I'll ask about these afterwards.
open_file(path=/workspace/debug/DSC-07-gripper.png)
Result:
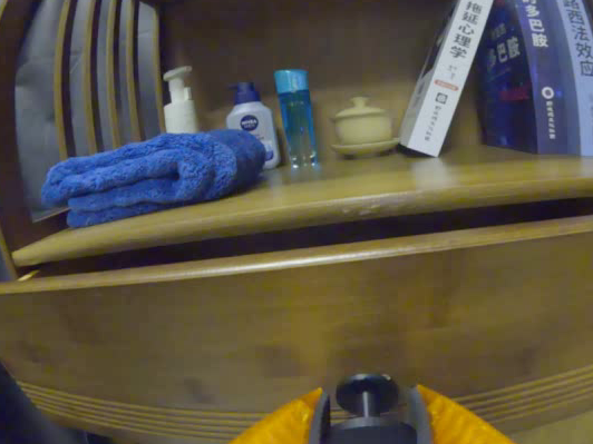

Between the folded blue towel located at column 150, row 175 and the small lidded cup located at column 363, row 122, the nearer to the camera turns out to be the folded blue towel.
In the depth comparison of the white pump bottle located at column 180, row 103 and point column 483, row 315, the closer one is point column 483, row 315.
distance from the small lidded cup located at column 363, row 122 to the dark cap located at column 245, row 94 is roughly 166 mm
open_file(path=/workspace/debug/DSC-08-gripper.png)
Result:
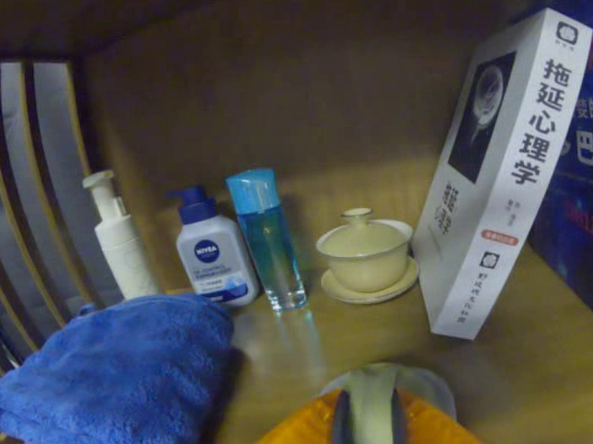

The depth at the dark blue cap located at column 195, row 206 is 326 mm.
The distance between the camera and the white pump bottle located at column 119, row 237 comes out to 329 mm.
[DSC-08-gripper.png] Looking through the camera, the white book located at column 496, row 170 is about 176 mm away.
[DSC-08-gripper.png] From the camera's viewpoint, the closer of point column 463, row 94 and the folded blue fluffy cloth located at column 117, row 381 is the folded blue fluffy cloth located at column 117, row 381.
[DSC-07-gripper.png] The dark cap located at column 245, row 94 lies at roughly 454 mm from the camera.
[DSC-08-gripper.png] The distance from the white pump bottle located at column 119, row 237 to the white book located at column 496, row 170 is 324 mm.
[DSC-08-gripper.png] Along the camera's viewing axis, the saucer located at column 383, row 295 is 276 mm out.
